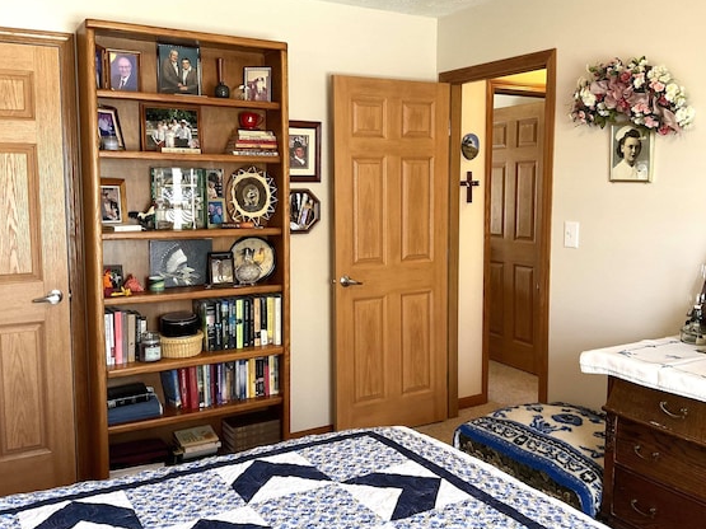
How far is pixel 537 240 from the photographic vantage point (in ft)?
16.9

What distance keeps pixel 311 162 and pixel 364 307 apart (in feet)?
2.91

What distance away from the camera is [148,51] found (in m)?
3.32

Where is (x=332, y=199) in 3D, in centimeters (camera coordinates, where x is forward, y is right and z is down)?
(386, -12, -38)

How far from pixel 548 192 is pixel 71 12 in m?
2.48

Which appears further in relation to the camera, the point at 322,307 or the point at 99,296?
the point at 322,307

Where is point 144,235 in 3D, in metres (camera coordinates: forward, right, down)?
(3.13, -0.97, -0.13)

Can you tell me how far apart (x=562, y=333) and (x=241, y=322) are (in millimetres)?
1644

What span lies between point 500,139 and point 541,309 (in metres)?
2.35

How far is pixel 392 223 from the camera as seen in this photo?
13.0 feet

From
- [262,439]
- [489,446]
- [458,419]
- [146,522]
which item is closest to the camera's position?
[146,522]

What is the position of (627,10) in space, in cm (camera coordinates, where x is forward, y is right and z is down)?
(299, 124, -114)

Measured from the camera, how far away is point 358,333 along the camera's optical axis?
12.8 ft

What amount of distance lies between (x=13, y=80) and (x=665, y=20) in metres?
2.90

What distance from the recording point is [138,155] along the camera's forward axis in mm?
3086

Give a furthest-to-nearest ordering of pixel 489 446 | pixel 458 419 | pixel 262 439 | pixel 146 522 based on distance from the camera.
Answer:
pixel 458 419 → pixel 262 439 → pixel 489 446 → pixel 146 522

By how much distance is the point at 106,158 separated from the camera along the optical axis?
3.15 m

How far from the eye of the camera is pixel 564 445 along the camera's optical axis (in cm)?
276

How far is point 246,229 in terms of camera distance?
3378mm

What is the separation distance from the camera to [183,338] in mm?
3287

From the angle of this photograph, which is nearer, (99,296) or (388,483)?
(388,483)

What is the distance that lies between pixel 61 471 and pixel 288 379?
1163mm

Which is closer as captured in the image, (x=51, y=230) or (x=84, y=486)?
(x=84, y=486)
